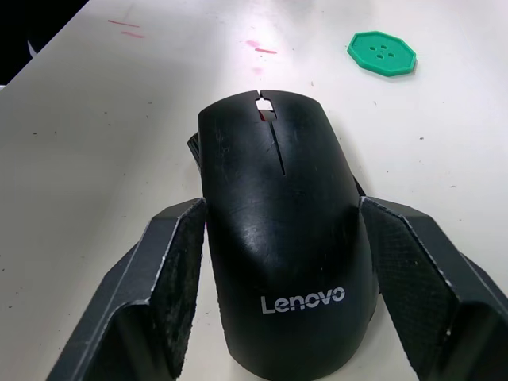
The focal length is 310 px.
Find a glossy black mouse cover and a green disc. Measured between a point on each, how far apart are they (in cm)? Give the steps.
Glossy black mouse cover: at (297, 281), depth ≈ 8.9 cm
Green disc: at (382, 53), depth ≈ 22.2 cm
Gap in the image plane ≈ 14.8 cm
Depth gap = 22.2 - 8.9 = 13.3 cm
Distance = √(gap in the image plane² + depth gap²) = √(14.8² + 13.3²) = 19.9 cm
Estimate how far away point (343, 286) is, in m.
0.093
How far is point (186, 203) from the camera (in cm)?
9.5
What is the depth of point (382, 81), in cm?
21.5
